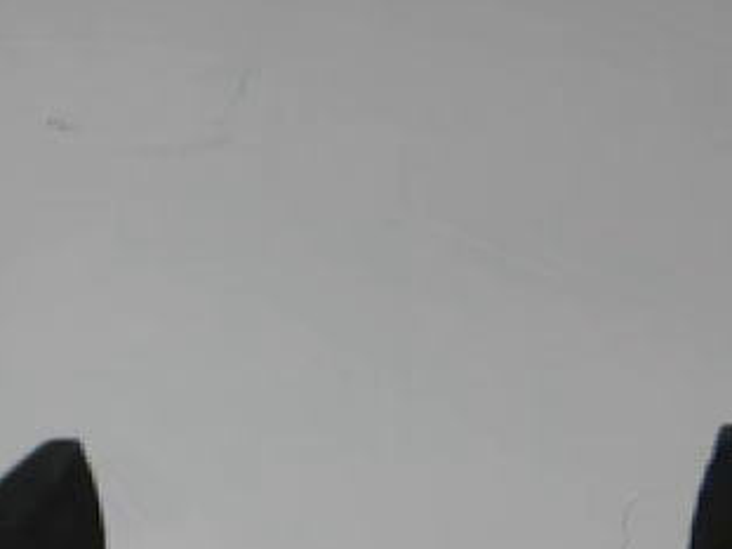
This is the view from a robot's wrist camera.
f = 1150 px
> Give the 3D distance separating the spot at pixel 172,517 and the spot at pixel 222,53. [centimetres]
20.4
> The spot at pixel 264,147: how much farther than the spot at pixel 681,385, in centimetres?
6.8
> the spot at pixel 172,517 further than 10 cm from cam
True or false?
true
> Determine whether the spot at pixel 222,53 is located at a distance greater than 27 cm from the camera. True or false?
true
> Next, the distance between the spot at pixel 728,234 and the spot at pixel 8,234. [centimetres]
25.7
